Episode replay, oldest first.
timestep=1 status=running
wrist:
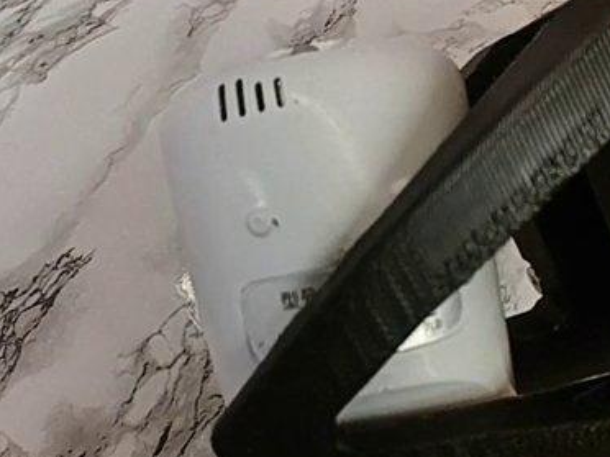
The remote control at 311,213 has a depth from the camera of 7 cm.
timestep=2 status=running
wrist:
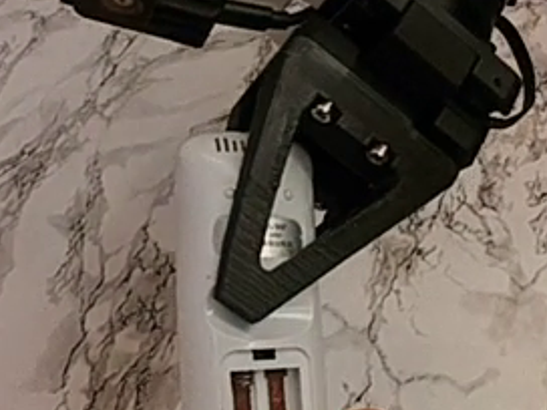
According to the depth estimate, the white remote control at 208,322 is 20 cm from the camera.
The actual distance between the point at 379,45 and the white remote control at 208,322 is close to 9 cm.
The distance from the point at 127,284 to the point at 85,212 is 7 cm.
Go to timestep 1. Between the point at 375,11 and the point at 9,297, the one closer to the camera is the point at 9,297.
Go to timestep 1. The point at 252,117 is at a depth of 7 cm.
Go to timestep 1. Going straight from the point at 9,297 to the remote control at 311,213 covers 19 cm.
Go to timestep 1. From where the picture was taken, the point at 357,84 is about 7 cm away.
